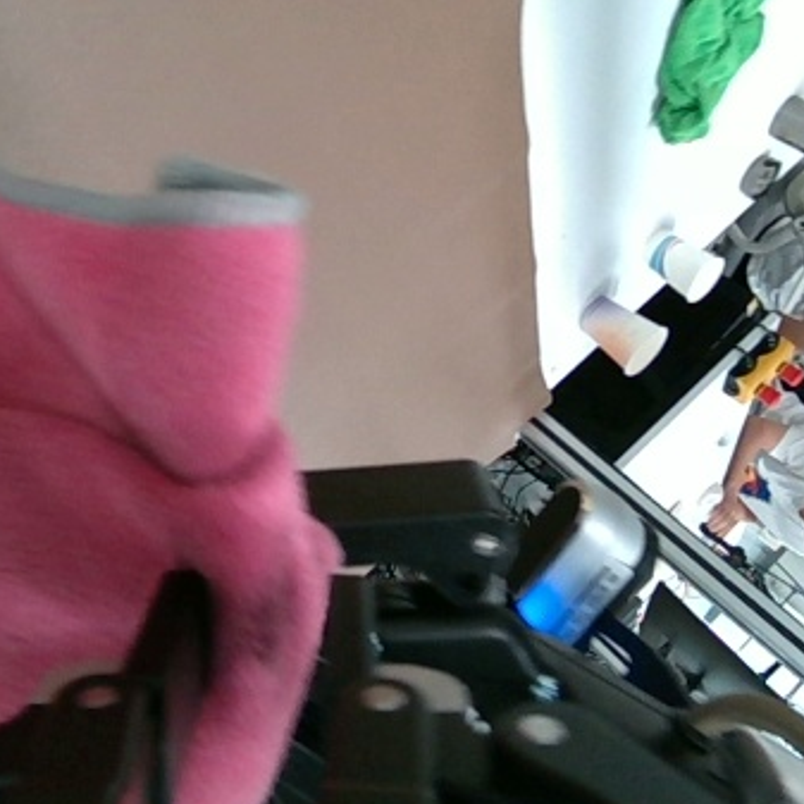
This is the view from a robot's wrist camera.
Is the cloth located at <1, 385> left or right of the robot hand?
Left.

